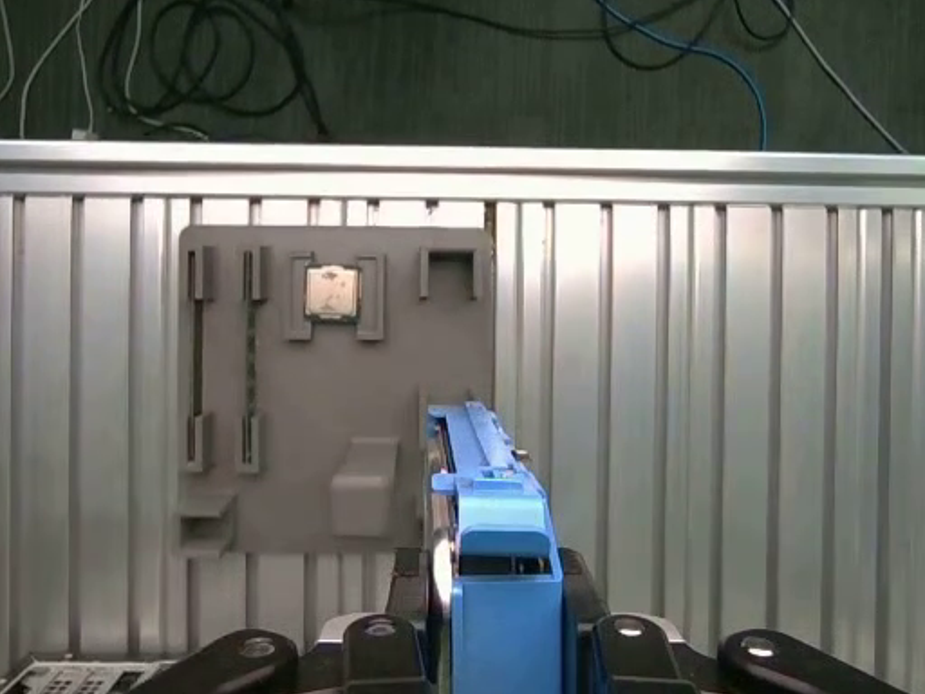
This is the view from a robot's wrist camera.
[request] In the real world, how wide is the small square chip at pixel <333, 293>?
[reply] 3.4 centimetres.
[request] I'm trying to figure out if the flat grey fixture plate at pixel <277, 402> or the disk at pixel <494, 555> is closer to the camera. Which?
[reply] The disk.
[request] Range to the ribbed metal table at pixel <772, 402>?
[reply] 49.4 centimetres.
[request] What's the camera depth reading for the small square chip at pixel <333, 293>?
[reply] 46.5 centimetres.
